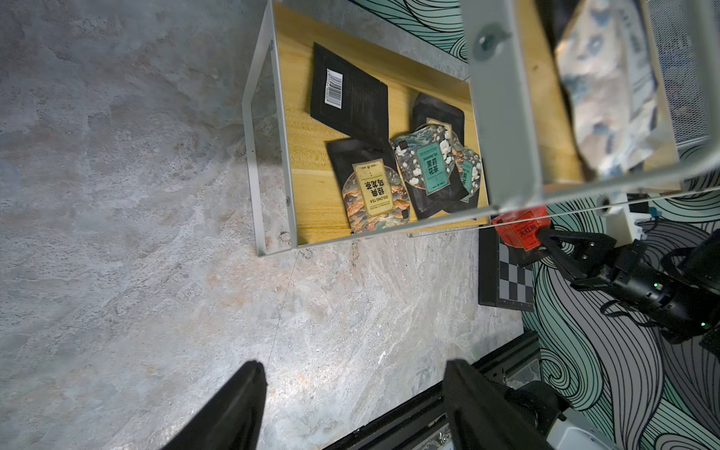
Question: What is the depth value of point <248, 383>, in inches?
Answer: Estimated at 3.2 in.

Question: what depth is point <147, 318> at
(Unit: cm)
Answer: About 27.2 cm.

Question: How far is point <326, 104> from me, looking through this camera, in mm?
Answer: Point <326, 104> sits about 227 mm away.

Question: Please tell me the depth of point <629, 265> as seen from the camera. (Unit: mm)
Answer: About 337 mm from the camera.

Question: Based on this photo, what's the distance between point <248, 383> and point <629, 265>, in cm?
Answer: Roughly 47.7 cm.

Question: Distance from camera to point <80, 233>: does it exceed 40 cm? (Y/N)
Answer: N

